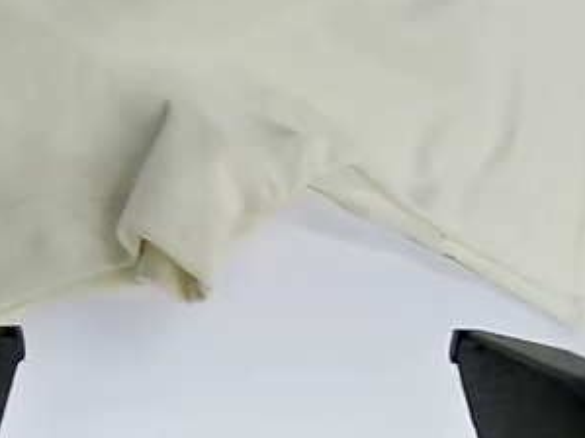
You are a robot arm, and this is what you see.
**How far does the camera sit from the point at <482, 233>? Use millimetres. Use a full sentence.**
Looking through the camera, the point at <482, 233> is about 257 mm away.

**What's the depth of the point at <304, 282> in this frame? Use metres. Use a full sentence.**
The distance between the lens and the point at <304, 282> is 0.185 m.

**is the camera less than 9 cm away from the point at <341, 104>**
No.

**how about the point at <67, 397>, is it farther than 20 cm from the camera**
No.

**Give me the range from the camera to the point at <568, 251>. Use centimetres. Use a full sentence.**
The distance from the camera to the point at <568, 251> is 31.2 cm.

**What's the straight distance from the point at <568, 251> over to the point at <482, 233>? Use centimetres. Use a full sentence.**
The distance from the point at <568, 251> to the point at <482, 233> is 8.1 cm.

